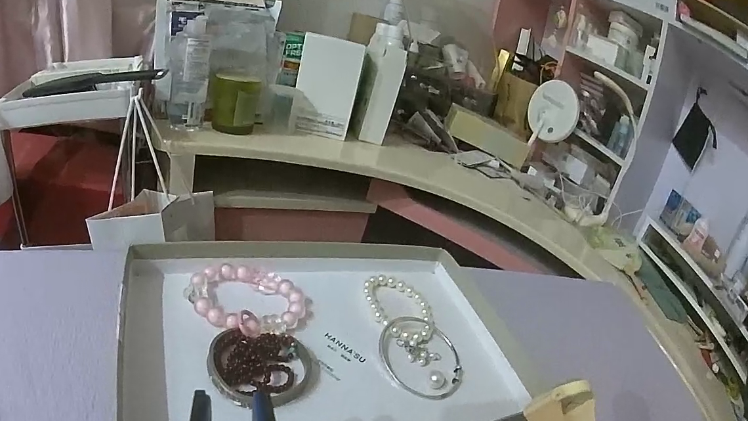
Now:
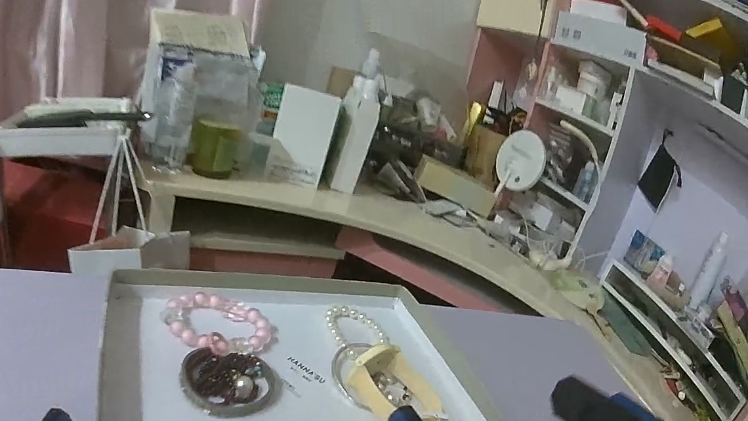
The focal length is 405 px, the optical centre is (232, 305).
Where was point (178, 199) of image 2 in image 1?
[199, 158]
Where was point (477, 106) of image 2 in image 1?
[505, 53]
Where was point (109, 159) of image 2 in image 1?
[123, 121]
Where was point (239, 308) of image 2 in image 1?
[270, 279]
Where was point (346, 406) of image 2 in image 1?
[391, 388]
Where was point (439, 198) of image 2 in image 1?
[471, 148]
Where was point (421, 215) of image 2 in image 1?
[453, 166]
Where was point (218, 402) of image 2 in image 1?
[249, 392]
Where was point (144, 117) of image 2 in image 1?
[157, 75]
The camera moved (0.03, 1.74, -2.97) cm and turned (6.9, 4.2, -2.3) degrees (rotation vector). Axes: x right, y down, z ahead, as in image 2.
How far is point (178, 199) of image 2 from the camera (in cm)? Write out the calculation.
Match in image 1: (199, 158)
Lens distortion: too large to triangulate
Depth: about 73.6 cm
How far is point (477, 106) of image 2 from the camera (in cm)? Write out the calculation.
Match in image 1: (505, 53)
Lens distortion: too large to triangulate
Depth: about 98.1 cm
